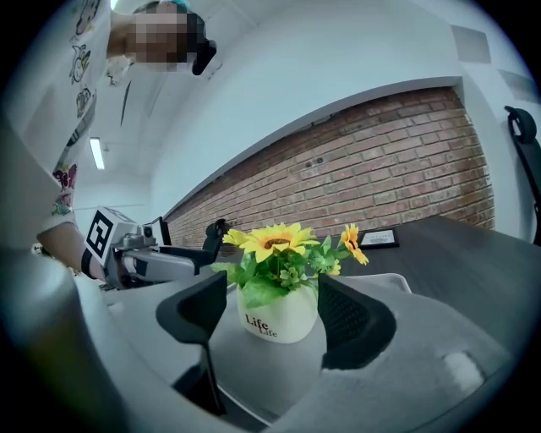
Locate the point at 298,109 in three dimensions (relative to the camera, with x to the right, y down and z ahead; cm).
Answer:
(15.0, -54.4, 56.6)

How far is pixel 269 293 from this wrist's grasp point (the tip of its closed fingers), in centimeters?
4.7

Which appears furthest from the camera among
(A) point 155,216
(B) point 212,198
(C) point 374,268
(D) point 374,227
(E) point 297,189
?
(A) point 155,216

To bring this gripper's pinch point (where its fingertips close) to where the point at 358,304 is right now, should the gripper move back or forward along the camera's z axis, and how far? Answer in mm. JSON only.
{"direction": "back", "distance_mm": 61}

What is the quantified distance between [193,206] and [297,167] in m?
1.421

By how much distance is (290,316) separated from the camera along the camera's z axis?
5.20 inches

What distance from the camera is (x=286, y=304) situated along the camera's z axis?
133 mm

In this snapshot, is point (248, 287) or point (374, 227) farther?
point (374, 227)

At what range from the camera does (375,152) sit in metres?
0.505

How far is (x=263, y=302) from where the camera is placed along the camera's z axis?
0.130 meters

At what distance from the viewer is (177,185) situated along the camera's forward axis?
4.873ft

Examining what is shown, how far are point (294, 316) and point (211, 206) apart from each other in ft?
4.359

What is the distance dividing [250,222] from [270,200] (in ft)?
0.818

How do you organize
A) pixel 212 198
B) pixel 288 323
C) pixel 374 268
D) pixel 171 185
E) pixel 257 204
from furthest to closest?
1. pixel 171 185
2. pixel 212 198
3. pixel 257 204
4. pixel 374 268
5. pixel 288 323

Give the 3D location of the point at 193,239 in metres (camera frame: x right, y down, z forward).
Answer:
(-1.085, 0.386, 1.628)

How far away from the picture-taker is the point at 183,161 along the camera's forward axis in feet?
4.393

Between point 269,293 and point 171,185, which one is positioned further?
point 171,185

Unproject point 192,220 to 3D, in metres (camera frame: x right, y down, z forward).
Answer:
(-1.055, 0.108, 1.580)

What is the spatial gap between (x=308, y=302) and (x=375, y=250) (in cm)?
36.0

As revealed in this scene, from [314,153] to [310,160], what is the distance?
4.4cm

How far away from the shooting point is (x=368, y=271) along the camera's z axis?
0.268 m

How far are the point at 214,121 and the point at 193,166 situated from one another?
0.499m

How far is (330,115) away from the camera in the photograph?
23.50 inches

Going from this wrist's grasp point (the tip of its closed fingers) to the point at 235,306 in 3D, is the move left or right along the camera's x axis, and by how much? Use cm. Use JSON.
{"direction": "left", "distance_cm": 7.0}

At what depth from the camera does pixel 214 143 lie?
38.05 inches

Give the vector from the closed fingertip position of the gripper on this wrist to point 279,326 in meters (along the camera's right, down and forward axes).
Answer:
(0.018, 0.091, 0.023)
